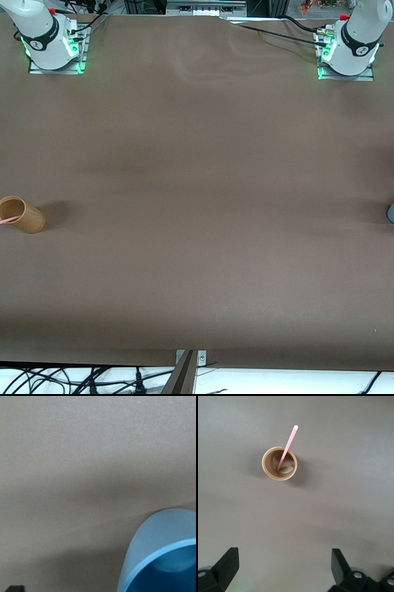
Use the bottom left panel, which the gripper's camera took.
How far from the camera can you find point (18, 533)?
24.1cm

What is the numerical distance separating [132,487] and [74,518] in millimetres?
49

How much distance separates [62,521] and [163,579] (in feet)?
0.28

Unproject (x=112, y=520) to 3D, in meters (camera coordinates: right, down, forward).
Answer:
(0.011, 0.020, 0.232)

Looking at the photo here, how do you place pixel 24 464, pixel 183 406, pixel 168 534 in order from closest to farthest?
pixel 168 534 < pixel 183 406 < pixel 24 464

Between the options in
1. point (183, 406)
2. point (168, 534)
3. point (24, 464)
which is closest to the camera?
point (168, 534)

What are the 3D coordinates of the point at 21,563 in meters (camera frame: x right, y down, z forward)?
(-0.059, 0.053, 0.247)

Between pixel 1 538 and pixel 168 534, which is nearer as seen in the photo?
pixel 168 534

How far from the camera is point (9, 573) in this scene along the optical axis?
0.25m

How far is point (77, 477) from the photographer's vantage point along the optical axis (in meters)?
0.23

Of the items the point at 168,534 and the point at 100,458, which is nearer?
the point at 168,534

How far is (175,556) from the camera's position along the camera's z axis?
0.757ft

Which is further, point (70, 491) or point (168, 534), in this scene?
point (70, 491)

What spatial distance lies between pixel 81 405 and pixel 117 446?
38 mm

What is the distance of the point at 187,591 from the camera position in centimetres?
21.4

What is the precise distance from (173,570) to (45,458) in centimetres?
12.8

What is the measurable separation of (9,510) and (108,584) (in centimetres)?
9.5

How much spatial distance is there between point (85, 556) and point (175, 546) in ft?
0.39

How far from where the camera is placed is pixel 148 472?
221mm

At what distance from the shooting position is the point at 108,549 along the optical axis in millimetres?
238

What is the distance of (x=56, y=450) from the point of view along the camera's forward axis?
224 millimetres

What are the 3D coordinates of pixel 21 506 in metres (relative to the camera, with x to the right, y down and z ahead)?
(-0.057, 0.009, 0.236)

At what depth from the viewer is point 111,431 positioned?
217 mm
